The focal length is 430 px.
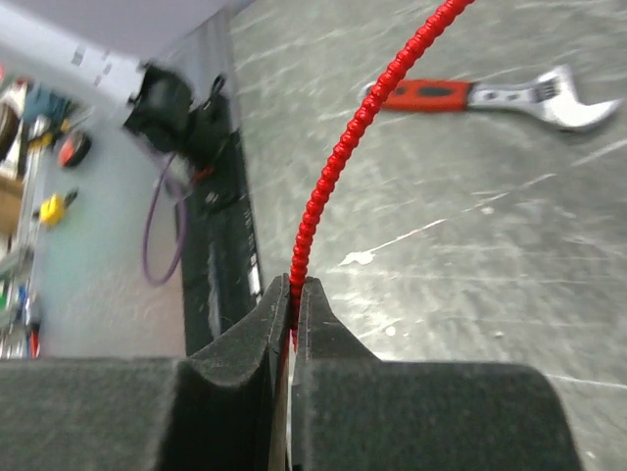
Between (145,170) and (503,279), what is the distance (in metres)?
0.570

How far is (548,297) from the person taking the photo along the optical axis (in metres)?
0.341

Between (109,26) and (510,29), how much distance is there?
0.645m

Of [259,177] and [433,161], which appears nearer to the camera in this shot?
[433,161]

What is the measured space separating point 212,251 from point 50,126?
2.063 ft

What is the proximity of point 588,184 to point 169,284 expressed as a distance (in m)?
0.492

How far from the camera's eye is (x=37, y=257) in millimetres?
794

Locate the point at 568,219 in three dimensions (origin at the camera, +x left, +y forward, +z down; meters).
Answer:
(-0.213, 0.352, -0.014)

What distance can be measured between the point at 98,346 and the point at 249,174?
33.5cm

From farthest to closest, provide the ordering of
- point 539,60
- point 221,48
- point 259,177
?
point 221,48
point 259,177
point 539,60

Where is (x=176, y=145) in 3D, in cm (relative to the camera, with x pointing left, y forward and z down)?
(17.4, 53.9, -11.4)

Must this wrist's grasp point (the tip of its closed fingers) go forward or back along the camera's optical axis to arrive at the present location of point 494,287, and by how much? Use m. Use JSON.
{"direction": "forward", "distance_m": 0.215}

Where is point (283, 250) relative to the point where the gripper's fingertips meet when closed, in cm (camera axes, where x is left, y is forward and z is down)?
(2.9, 34.9, 0.0)

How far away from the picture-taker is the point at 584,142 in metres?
0.364

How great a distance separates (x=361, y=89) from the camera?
0.517 meters

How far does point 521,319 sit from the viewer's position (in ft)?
1.134

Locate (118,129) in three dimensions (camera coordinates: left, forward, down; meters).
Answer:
(0.366, 0.792, -0.199)

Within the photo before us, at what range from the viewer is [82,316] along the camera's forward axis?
659 millimetres

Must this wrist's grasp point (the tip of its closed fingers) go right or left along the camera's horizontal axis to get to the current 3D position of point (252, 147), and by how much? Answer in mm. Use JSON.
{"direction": "left", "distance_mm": 79}

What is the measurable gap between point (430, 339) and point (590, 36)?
1.042 feet

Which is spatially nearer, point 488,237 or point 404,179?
point 488,237

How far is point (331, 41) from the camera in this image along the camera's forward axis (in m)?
0.571

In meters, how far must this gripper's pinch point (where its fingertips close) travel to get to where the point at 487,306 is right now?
0.267

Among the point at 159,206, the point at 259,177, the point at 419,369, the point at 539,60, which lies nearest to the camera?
the point at 419,369

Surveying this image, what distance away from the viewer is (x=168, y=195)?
0.641 m

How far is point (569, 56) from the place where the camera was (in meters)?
0.395

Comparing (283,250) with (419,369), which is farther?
(283,250)
